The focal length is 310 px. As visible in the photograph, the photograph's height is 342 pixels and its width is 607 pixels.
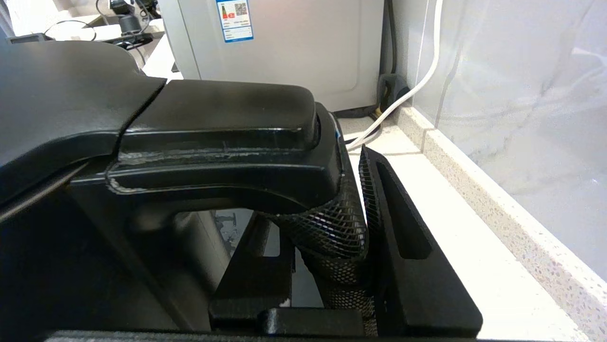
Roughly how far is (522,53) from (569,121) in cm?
8.4

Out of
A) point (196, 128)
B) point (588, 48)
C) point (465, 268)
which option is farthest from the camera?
point (465, 268)

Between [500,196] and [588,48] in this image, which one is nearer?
[588,48]

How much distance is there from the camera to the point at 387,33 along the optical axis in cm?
51.3

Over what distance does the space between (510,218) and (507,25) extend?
0.205 meters

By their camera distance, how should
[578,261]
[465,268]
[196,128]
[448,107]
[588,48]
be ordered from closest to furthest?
[196,128]
[588,48]
[578,261]
[465,268]
[448,107]

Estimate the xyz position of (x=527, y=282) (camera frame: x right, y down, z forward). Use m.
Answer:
(0.230, 0.113, 0.314)

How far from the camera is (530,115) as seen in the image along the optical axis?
1.000 feet

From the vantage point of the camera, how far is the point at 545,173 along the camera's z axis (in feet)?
0.985

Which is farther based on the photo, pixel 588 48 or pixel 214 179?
pixel 588 48

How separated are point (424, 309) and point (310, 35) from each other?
19.22 inches

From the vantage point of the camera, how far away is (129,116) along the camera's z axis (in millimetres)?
65

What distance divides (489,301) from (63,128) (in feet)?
1.192

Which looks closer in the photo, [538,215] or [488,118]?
[538,215]

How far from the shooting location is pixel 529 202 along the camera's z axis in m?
0.324

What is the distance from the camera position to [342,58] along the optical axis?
1.701 ft

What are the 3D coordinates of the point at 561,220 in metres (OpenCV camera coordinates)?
(0.246, 0.045, 0.292)

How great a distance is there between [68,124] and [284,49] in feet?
1.533

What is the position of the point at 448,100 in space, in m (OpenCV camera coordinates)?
(0.202, -0.102, 0.431)

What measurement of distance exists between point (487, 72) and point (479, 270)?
0.223 metres

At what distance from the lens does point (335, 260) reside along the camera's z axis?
79 millimetres

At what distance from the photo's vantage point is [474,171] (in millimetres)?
394

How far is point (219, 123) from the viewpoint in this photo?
64 millimetres
